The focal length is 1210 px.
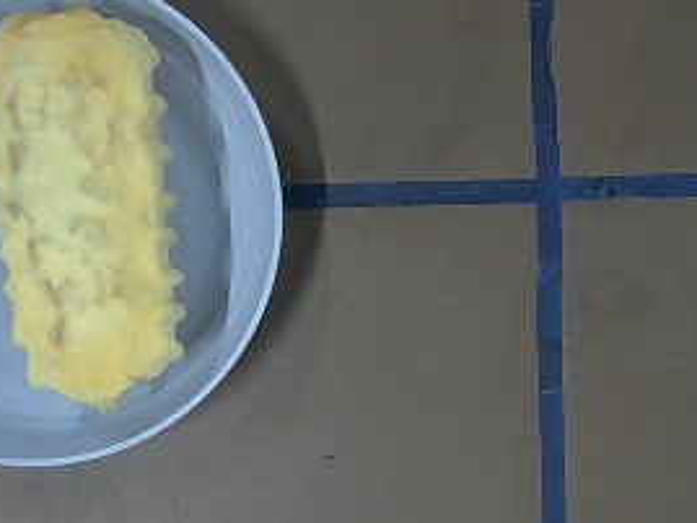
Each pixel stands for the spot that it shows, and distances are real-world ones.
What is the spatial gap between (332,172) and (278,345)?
0.076 metres

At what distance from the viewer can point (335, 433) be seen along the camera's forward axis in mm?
509

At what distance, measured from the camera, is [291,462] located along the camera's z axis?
511 millimetres

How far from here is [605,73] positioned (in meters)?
0.490

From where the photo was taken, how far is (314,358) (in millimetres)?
509

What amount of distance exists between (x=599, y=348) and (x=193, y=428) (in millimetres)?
173

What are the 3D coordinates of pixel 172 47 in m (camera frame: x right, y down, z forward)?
(-0.071, -0.087, 0.499)

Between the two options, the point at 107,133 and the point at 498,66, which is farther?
the point at 498,66

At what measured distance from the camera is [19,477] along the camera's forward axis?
0.524 m

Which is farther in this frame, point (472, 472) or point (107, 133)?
point (472, 472)

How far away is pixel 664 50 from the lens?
0.487 metres

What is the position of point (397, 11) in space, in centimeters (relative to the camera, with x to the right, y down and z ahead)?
(2.0, -10.4, 49.9)

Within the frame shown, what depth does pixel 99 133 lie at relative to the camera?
1.522ft

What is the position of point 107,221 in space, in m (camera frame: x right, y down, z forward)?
(-0.090, -0.015, 0.465)

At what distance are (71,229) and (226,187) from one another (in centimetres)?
6.8

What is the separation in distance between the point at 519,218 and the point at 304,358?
0.352 ft

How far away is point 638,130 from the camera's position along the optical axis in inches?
19.27

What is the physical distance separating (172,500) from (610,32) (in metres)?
0.268

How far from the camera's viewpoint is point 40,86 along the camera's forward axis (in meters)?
0.466

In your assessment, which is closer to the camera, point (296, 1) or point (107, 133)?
point (107, 133)

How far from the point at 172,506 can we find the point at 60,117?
0.169 m
